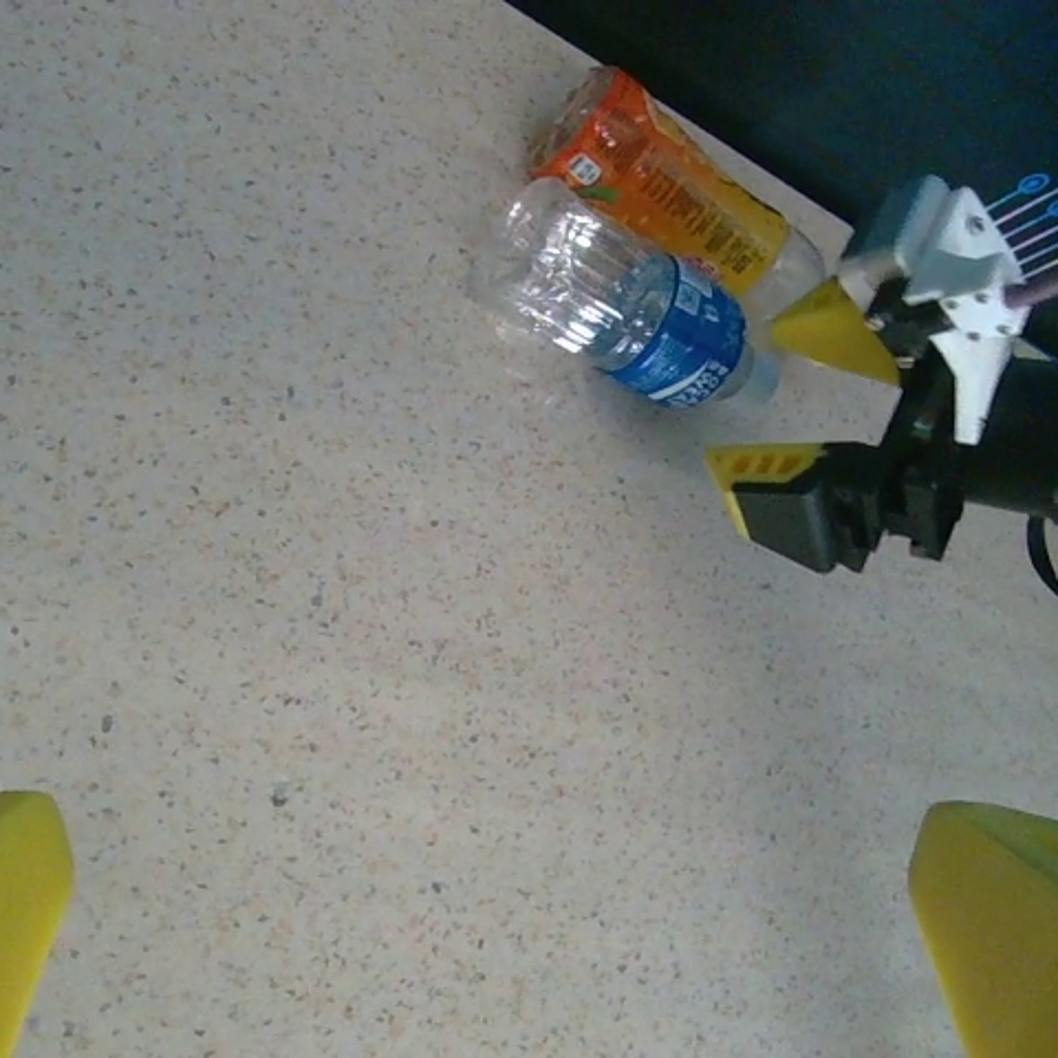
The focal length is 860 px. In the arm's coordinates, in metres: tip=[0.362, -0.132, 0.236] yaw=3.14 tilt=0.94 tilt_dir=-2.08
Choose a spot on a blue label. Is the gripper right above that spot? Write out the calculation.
Blue label: pixel (693, 351)
Going straight down, the gripper lands at: (106, 811)
Offset right in the image ≈ 0.215 m
Offset up in the image ≈ 0.198 m
Image right, in the arm's axes = (cos(yaw), sin(yaw)) = (cos(3.14), sin(3.14)) = (-1.000, 0.002)
Image up, in the arm's axes = (-sin(yaw), cos(yaw)) = (-0.002, -1.000)
Move = offset right · image right + offset up · image up = 0.215 · (-1.000, 0.002) + 0.198 · (-0.002, -1.000) = (-0.215, -0.198) m
New position = tip + move = (0.362, -0.132) + (-0.215, -0.198) = (0.147, -0.330) m
Length of the move = √((-0.215)² + (-0.198)²) = 0.292 m
Lined up (within 0.02 m)? 0.292 ≥ 0.02, so no
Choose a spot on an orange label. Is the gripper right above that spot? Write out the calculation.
Orange label: pixel (640, 170)
Going straight down, the gripper lands at: (106, 811)
Offset right in the image ≈ 0.192 m
Offset up in the image ≈ 0.289 m
Image right, in the arm's axes = (cos(yaw), sin(yaw)) = (cos(3.14), sin(3.14)) = (-1.000, 0.002)
Image up, in the arm's axes = (-sin(yaw), cos(yaw)) = (-0.002, -1.000)
Move = offset right · image right + offset up · image up = 0.192 · (-1.000, 0.002) + 0.289 · (-0.002, -1.000) = (-0.193, -0.289) m
New position = tip + move = (0.362, -0.132) + (-0.193, -0.289) = (0.169, -0.421) m
Length of the move = √((-0.193)² + (-0.289)²) = 0.348 m
Lined up (within 0.02 m)? 0.348 ≥ 0.02, so no
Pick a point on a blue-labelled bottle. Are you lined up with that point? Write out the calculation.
Blue-labelled bottle: pixel (560, 274)
Going straight down, the gripper lands at: (106, 811)
Offset right in the image ≈ 0.144 m
Offset up in the image ≈ 0.216 m
Image right, in the arm's axes = (cos(yaw), sin(yaw)) = (cos(3.14), sin(3.14)) = (-1.000, 0.002)
Image up, in the arm's axes = (-sin(yaw), cos(yaw)) = (-0.002, -1.000)
Move = offset right · image right + offset up · image up = 0.144 · (-1.000, 0.002) + 0.216 · (-0.002, -1.000) = (-0.144, -0.216) m
New position = tip + move = (0.362, -0.132) + (-0.144, -0.216) = (0.218, -0.348) m
Length of the move = √((-0.144)² + (-0.216)²) = 0.260 m
Lined up (within 0.02 m)? 0.260 ≥ 0.02, so no
